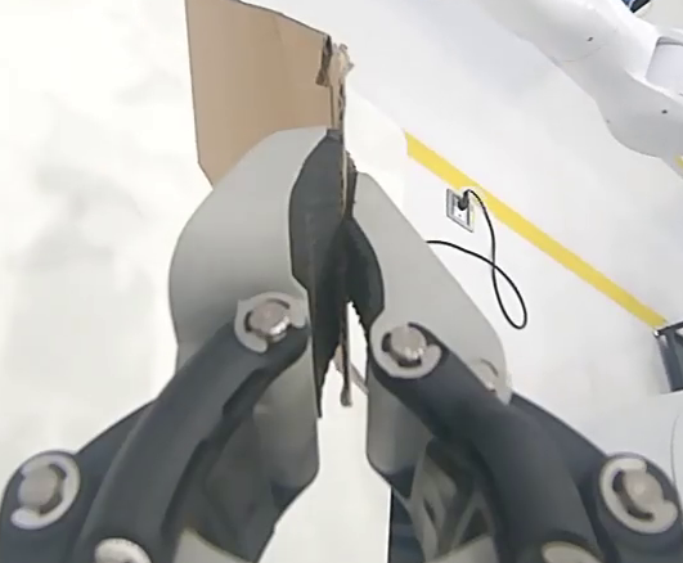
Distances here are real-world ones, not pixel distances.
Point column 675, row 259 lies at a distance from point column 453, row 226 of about 1.65 m.
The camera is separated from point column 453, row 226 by 1.92 m.
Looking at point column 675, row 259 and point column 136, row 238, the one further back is point column 675, row 259.
